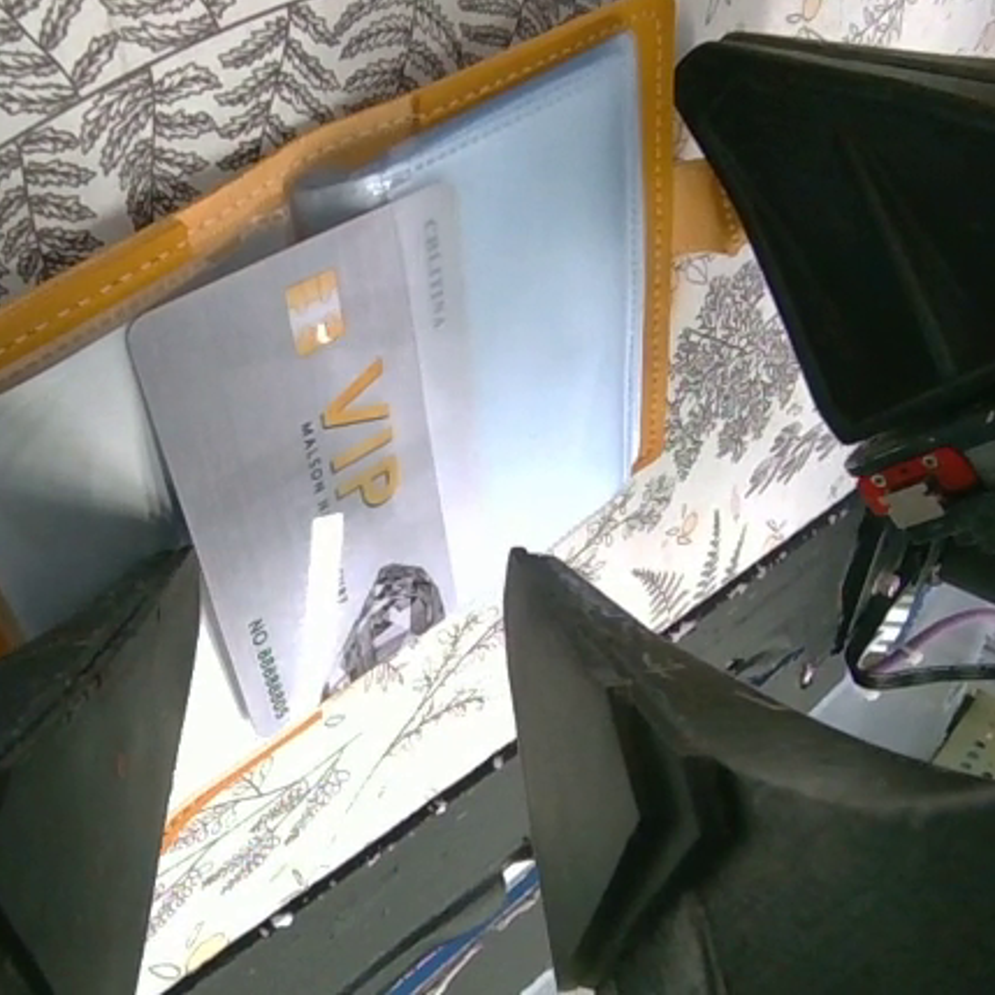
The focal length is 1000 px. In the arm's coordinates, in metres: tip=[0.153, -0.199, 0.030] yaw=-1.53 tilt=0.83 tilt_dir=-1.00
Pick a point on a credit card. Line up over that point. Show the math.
Credit card: pixel (279, 351)
Spot straight below the gripper: (298, 539)
Offset right in the picture ≈ -0.002 m
Offset up in the picture ≈ 0.032 m
Picture right, in the arm's axes = (cos(yaw), sin(yaw)) = (cos(-1.53), sin(-1.53)) = (0.041, -0.999)
Picture up, in the arm's axes = (-sin(yaw), cos(yaw)) = (0.999, 0.041)
Move = offset right × picture right + offset up × picture up = -0.002 × (0.041, -0.999) + 0.032 × (0.999, 0.041) = (0.032, 0.003) m
New position = tip + move = (0.153, -0.199) + (0.032, 0.003) = (0.185, -0.196) m
Distance to move = √(0.032² + 0.003²) = 0.032 m
Lined up already (within 0.02 m)? 0.032 ≥ 0.02, so no
